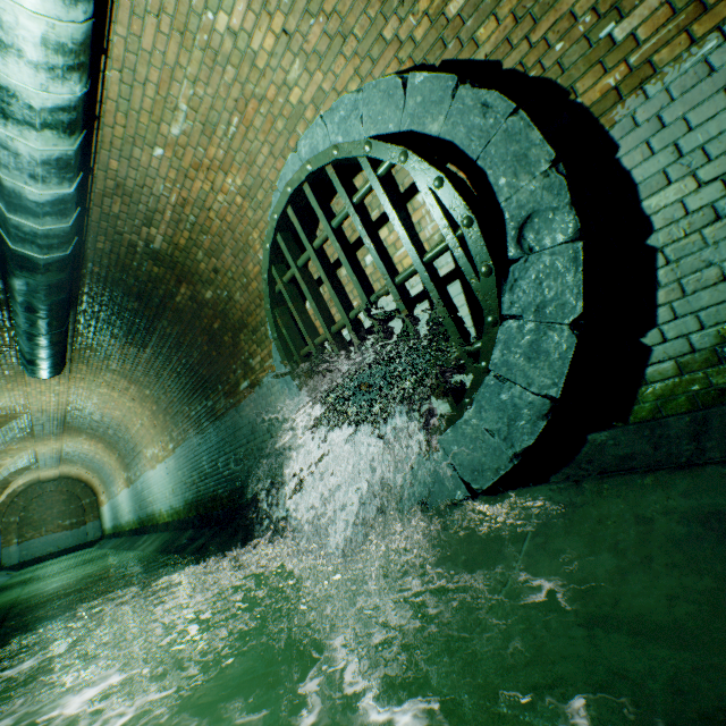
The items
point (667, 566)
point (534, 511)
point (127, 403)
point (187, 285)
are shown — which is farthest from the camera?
point (127, 403)

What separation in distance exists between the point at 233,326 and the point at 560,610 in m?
5.29

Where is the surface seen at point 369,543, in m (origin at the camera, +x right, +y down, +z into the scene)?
(0.05, 1.45, 2.92)

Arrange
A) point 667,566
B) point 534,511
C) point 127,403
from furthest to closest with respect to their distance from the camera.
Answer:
point 127,403 → point 534,511 → point 667,566

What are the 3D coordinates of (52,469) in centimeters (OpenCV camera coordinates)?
(-1641, 561, 1920)

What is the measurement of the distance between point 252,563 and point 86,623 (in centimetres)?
227

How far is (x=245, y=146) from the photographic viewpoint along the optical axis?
3.76m

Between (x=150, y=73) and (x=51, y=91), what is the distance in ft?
3.84

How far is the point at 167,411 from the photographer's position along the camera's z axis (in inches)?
355

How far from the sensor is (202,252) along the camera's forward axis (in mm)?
5062

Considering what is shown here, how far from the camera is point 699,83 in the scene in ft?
5.74

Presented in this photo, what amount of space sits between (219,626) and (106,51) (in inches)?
191

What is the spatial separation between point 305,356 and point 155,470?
948cm

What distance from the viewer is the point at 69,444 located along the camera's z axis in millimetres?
15453

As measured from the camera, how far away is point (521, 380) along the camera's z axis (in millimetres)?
2193

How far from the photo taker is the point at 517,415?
2.22 meters

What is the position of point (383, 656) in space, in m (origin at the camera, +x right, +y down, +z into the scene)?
(0.09, 1.27, 1.58)

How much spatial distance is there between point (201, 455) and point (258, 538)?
142 inches

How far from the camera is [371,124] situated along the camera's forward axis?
2.82m

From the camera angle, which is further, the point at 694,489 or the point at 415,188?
the point at 415,188

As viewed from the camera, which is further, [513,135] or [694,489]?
[513,135]

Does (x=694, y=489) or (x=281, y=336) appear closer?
(x=694, y=489)

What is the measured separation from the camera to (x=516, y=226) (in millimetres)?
2162
